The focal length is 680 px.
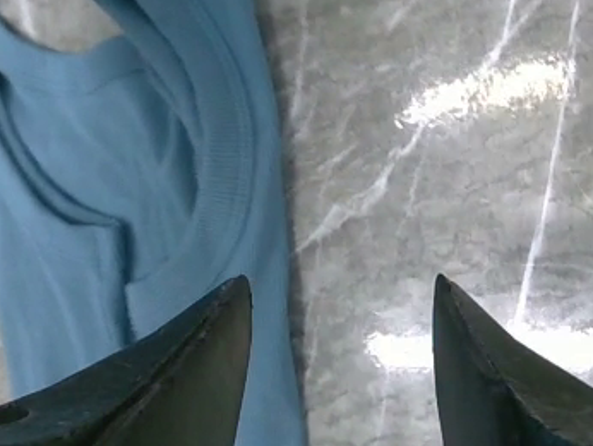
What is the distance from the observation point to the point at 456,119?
0.221 m

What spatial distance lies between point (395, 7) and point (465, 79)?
0.117 ft

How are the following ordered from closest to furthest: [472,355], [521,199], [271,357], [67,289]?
[472,355] → [521,199] → [271,357] → [67,289]

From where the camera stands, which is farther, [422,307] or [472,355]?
[422,307]

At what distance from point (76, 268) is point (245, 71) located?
0.137 m

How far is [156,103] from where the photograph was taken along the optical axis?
0.279m

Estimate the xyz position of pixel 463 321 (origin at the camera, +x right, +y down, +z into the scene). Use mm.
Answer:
(28, 17, 113)

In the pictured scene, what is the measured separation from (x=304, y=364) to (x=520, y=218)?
110 mm

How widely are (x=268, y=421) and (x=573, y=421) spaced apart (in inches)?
8.59

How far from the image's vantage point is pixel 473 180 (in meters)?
0.221

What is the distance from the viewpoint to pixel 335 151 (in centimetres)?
25.0

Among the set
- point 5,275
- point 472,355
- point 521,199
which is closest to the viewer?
point 472,355

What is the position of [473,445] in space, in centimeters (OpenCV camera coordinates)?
(2.4, 3.0, 9.0)

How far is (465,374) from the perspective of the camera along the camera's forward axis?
0.316ft

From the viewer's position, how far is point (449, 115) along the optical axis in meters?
0.222

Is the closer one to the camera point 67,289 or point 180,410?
point 180,410

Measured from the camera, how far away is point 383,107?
236mm

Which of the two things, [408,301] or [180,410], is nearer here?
[180,410]

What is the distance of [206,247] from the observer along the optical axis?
26.2cm

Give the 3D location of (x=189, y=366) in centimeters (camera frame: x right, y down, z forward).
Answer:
(-1.6, 2.1, 10.2)

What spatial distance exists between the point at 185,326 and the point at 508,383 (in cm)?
5.5

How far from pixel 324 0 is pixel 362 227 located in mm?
83

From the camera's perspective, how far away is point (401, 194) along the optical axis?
0.237m
